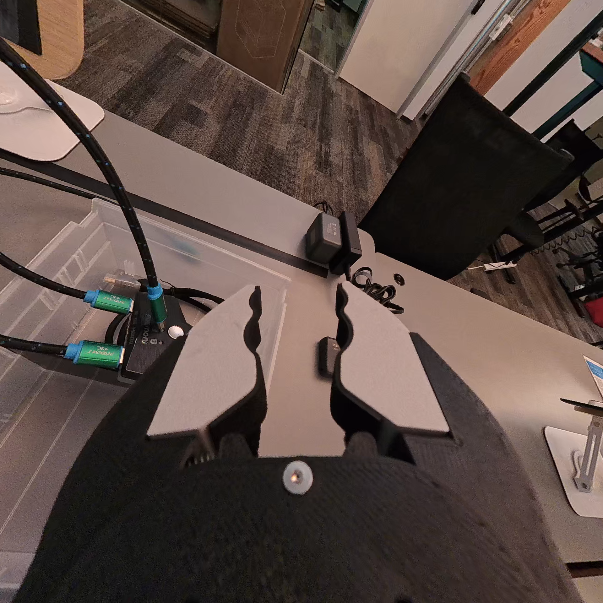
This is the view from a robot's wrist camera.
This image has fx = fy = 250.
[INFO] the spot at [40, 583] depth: 4.1 cm
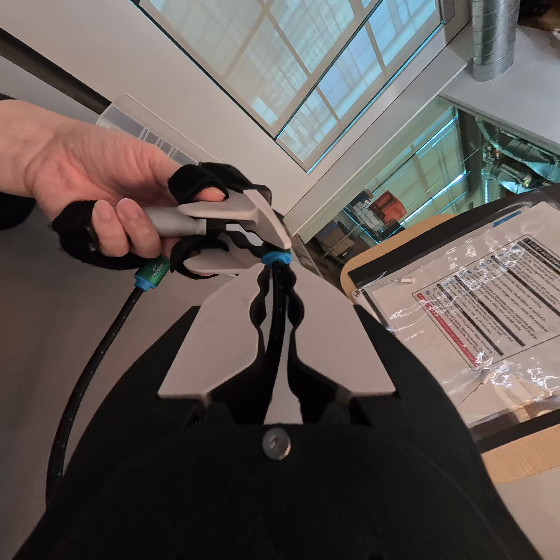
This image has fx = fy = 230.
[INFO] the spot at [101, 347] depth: 16.2 cm
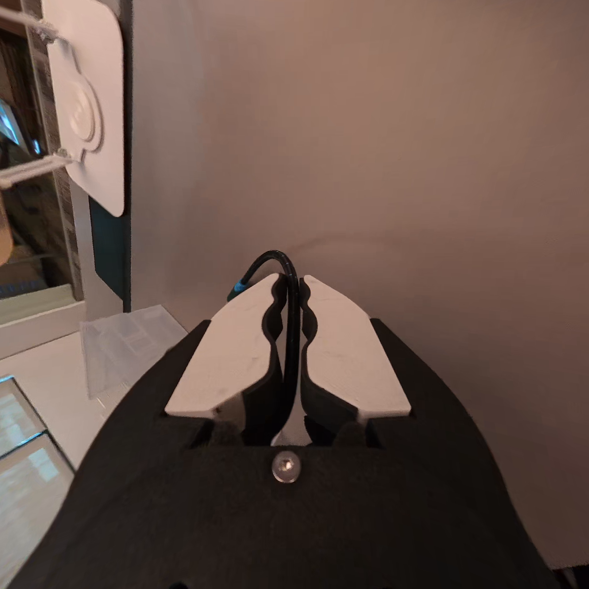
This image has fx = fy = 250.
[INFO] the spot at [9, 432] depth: 212.2 cm
